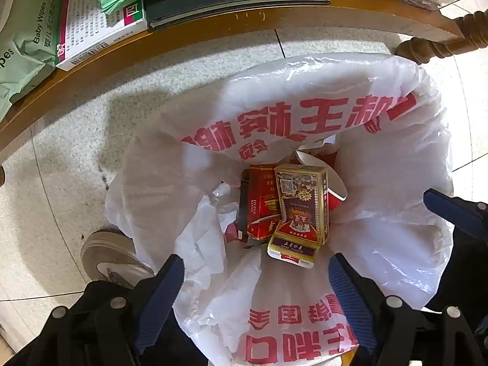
[request] Which lies at the greater depth: the bag located at (388, 236) or the card box located at (301, 212)?
[reply] the card box
[request] Find the distance between the red carton located at (260, 203) and the camera.
[reply] 264 mm
[request] How far are the bag located at (388, 236) and the card box located at (301, 212) from each other?
[reply] 101 mm
[request] length the card box located at (301, 212) please
[reply] 111 mm
